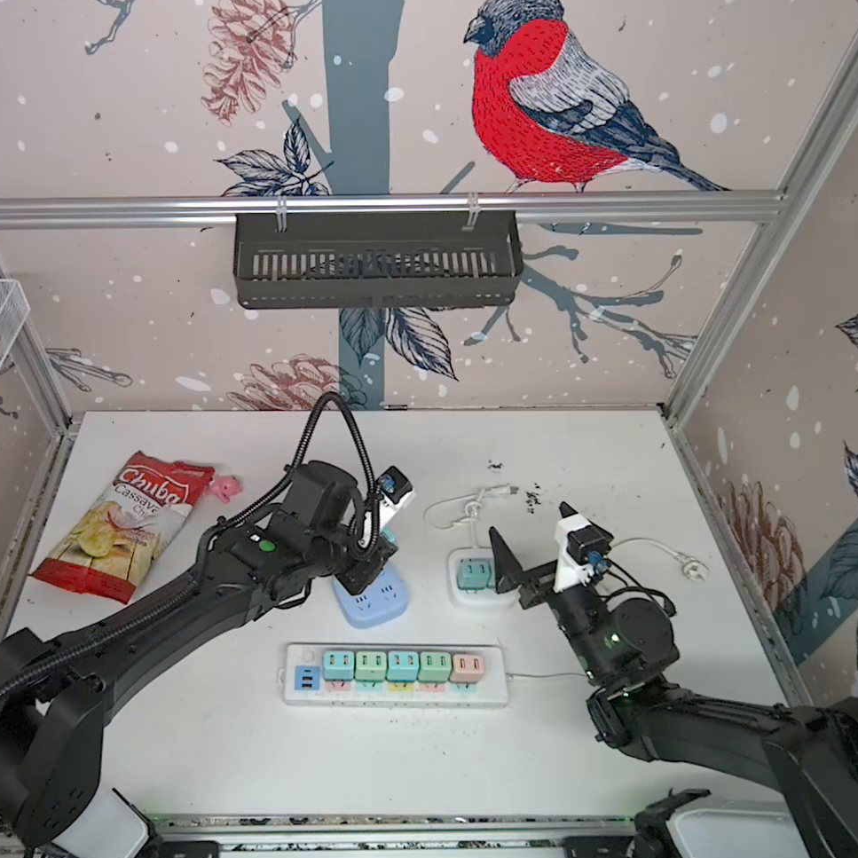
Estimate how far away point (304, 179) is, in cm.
94.8
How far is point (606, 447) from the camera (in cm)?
118.5
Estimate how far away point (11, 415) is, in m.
1.127
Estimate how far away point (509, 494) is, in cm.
109.4
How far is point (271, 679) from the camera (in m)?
0.906
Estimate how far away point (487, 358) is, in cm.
119.8
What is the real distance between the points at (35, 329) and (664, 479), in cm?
112.9
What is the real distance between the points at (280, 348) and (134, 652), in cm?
77.9
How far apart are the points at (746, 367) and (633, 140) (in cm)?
41.7
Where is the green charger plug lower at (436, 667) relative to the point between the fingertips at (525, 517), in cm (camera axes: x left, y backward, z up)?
10.8, -3.0, -19.7
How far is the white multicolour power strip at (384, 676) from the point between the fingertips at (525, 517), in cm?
27.9
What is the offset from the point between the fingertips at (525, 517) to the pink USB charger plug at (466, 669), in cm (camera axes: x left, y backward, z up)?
6.9, -2.6, -19.9
